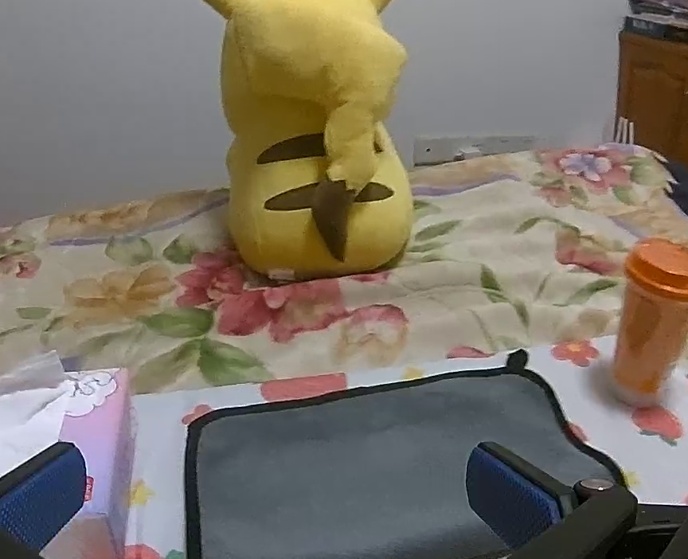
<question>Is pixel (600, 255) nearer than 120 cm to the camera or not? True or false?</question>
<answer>True</answer>
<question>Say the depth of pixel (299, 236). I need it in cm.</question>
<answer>67.5 cm</answer>
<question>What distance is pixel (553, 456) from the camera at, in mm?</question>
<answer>406 mm</answer>
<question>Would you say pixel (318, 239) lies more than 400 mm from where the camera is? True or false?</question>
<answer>True</answer>
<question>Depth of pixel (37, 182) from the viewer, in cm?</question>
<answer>153.9 cm</answer>
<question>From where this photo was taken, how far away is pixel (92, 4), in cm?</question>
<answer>136.1 cm</answer>
